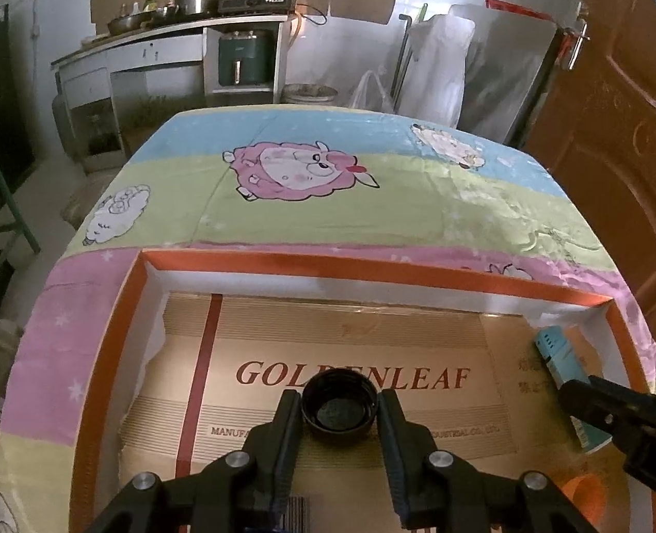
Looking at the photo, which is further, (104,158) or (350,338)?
(104,158)

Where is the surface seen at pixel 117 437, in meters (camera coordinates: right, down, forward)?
(-0.091, 0.067, 0.097)

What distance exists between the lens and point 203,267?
0.477ft

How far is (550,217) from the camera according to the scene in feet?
0.924

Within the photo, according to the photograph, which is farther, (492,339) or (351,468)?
(492,339)

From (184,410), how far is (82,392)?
6.2cm

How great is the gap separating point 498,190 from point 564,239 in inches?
3.41

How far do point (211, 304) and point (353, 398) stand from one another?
8.6 centimetres

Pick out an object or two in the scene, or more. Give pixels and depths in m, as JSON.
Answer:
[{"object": "orange-rimmed box", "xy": [366, 265], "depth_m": 0.147}, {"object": "sheep-print quilt", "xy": [345, 199], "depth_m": 0.235}]

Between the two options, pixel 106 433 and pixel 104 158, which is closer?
pixel 106 433

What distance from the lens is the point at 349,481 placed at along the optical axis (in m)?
0.101

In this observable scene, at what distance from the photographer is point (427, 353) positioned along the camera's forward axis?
5.82 inches

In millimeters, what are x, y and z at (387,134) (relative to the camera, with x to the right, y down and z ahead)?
(65, -153, 336)

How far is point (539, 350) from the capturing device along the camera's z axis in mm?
155

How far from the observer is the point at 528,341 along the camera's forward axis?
160 mm

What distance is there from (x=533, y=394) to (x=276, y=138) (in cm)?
30.7

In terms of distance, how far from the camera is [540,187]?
0.331m

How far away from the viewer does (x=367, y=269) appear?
0.148 meters
